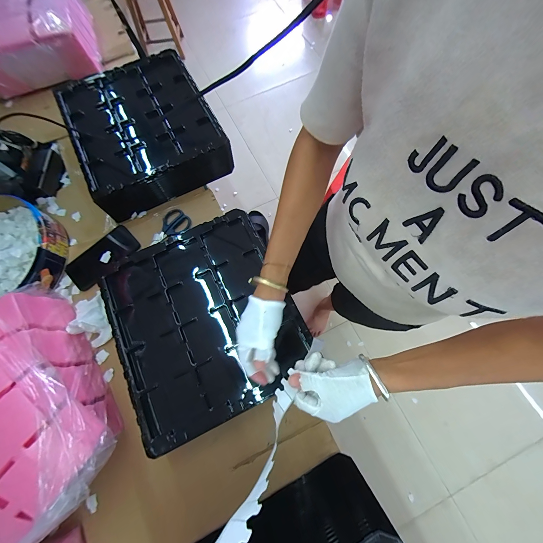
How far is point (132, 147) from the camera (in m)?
0.640
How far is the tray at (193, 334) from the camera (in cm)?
51.2
